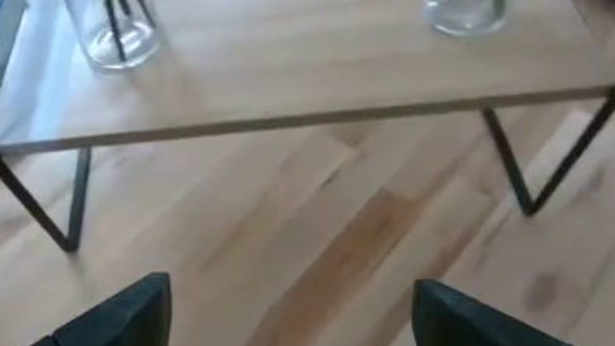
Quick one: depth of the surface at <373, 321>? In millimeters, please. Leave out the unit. 389
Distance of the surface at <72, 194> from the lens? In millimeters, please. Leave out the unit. 461
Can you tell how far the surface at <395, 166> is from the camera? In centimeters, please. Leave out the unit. 48
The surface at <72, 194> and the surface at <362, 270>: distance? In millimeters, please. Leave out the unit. 281
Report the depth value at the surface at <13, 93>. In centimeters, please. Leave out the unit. 33
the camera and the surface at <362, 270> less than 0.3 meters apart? No
